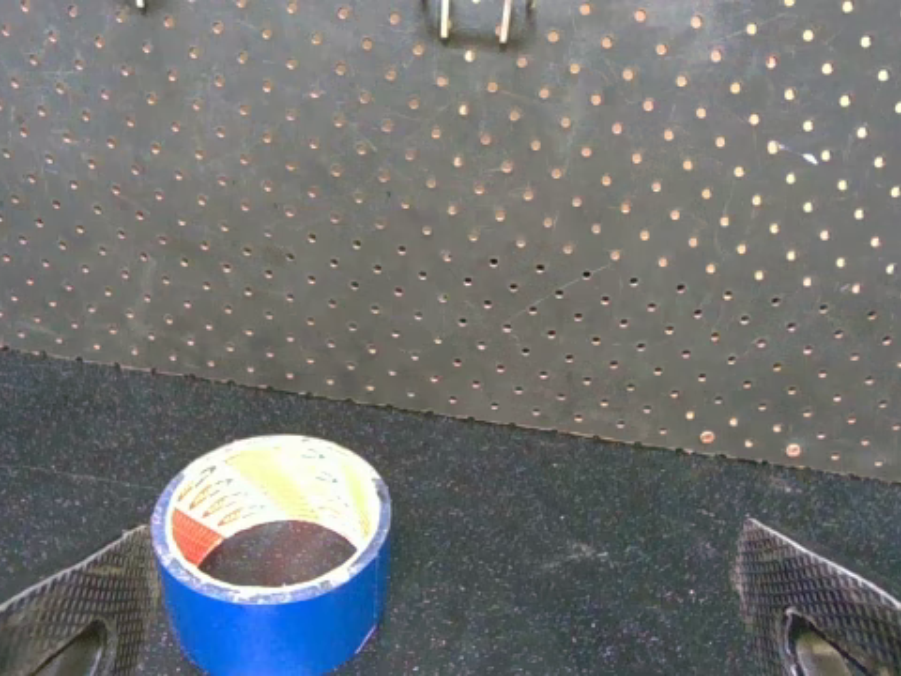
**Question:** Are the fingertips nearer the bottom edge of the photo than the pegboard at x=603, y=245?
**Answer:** Yes.

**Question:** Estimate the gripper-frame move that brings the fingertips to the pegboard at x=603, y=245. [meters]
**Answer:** Using the gripper's own axes, the move from the fingertips to the pegboard at x=603, y=245 is 0.078 meters right, 0.035 meters down and 0.241 meters forward.

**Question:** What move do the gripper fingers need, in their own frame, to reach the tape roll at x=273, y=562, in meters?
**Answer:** To get to the tape roll at x=273, y=562: 0.082 meters left, 0.146 meters down and 0.124 meters forward.

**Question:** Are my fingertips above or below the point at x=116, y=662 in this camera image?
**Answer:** The fingertips appear above the point at x=116, y=662 in the camera image.

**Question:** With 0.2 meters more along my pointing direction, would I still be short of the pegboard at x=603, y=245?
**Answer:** yes

